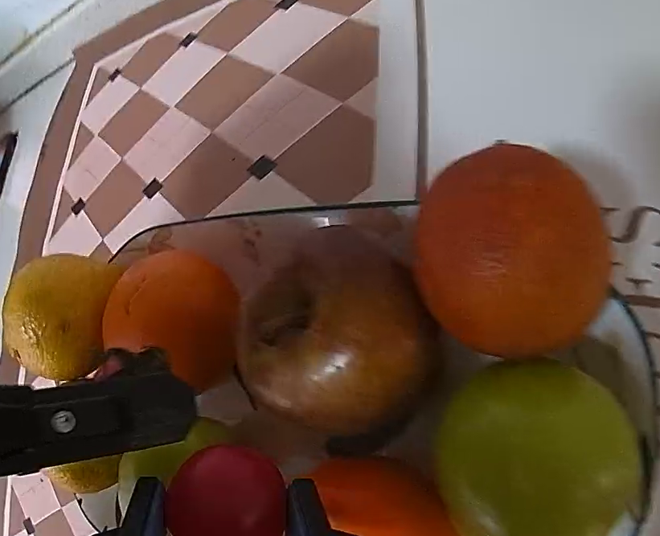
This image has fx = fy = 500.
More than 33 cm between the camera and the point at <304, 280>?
No.

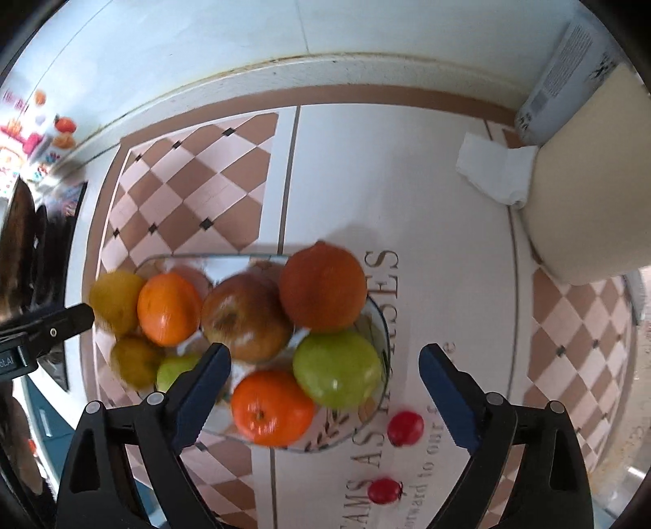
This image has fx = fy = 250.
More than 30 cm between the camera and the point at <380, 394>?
No.

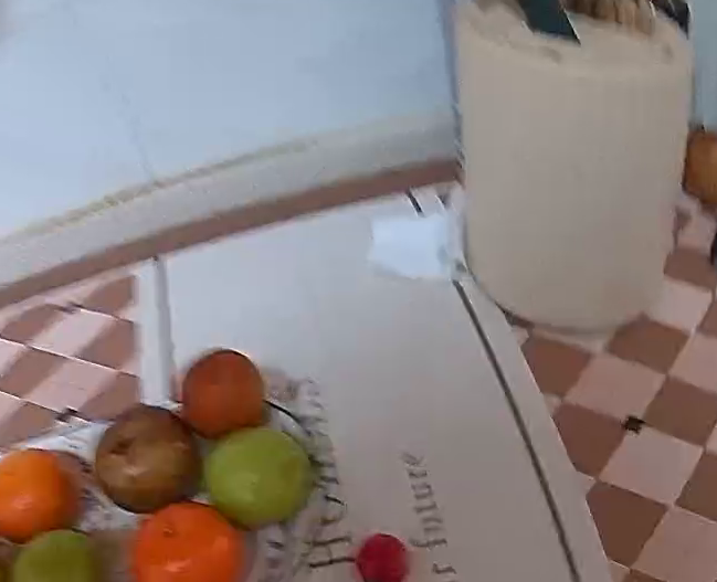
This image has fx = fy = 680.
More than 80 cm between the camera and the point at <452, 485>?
No.

